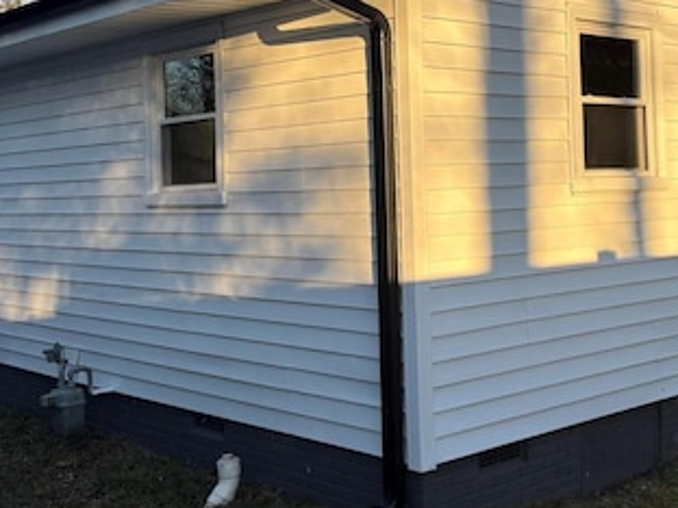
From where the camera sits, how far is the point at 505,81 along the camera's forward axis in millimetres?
5425

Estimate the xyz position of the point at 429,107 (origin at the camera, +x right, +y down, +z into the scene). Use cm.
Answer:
(46, -75, 506)

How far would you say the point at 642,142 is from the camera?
623 centimetres

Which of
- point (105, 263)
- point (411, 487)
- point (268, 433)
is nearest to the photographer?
point (411, 487)

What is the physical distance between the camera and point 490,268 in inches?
210

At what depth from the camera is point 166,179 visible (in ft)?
22.9

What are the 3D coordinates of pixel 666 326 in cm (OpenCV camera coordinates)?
(211, 47, 636)

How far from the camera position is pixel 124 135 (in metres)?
7.22

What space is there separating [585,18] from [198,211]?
2748 mm

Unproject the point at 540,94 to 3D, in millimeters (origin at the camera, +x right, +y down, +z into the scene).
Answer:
(1149, -912, 5607)

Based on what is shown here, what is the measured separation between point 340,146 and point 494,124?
850 mm

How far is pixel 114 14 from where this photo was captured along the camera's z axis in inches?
238

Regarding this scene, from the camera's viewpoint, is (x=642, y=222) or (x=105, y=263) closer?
(x=642, y=222)

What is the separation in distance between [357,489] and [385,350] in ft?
2.86

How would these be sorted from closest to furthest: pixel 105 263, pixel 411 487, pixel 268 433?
pixel 411 487 → pixel 268 433 → pixel 105 263

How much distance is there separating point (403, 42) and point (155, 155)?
2.54 metres

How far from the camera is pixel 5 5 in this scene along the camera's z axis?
101ft

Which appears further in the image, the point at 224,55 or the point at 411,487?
the point at 224,55

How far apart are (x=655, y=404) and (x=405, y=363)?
2.08 metres

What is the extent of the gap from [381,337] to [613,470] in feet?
6.23

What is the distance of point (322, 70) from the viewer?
5512 millimetres

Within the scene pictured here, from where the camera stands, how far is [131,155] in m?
7.18

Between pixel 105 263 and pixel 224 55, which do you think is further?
pixel 105 263
